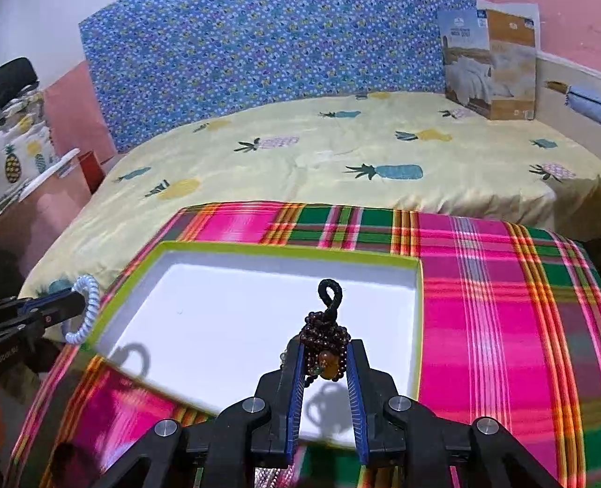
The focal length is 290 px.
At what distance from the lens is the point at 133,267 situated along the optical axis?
33.1 cm

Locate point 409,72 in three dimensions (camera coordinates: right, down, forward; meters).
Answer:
(0.511, -0.872, 1.180)

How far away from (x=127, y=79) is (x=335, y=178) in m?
1.227

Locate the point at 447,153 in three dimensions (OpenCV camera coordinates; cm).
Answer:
(37.0, -24.1, 64.7)

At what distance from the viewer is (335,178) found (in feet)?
1.927

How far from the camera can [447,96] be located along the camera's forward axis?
122.1 cm

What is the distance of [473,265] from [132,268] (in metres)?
0.397

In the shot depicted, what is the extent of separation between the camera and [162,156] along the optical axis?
98.3cm

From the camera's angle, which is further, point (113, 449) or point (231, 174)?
point (231, 174)

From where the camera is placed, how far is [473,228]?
28.8 centimetres

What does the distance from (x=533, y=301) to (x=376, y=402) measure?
0.745 ft

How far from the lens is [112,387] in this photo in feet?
0.650

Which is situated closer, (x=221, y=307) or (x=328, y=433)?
(x=328, y=433)

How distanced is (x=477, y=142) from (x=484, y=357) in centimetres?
78.4

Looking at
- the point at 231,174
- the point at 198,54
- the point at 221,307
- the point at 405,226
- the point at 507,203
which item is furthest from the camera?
the point at 198,54

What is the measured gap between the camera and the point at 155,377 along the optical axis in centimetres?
20.4

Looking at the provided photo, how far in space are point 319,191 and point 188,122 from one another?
1.037 meters

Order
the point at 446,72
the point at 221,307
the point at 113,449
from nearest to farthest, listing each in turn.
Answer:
1. the point at 113,449
2. the point at 221,307
3. the point at 446,72

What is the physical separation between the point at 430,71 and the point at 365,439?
159.1 cm

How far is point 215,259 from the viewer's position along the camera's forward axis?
298 millimetres

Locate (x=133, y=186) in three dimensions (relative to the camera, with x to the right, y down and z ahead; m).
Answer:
(-0.533, -0.196, 0.803)

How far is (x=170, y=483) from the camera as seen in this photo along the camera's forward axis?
1.69 inches

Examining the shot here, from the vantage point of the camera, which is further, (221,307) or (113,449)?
(221,307)
